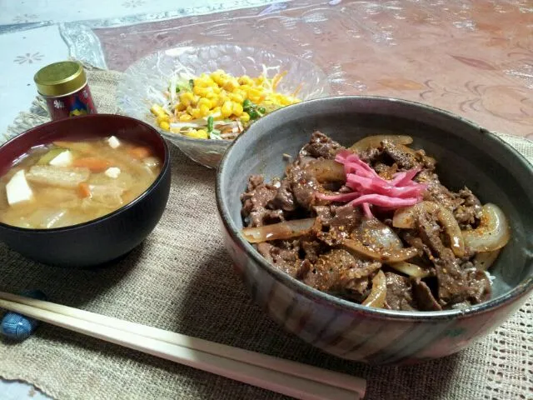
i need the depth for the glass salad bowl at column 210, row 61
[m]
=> Approximately 0.602 m.
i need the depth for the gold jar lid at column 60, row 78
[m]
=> Approximately 0.483 m.
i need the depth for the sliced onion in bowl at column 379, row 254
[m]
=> Approximately 0.358 m.
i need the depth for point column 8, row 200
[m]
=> Approximately 0.405 m.
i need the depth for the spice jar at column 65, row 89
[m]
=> Approximately 0.483 m.
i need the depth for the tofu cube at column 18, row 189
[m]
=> Approximately 0.408 m.
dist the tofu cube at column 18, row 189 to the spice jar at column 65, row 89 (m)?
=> It comes to 0.106 m.
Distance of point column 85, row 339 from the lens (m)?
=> Its depth is about 0.383 m.
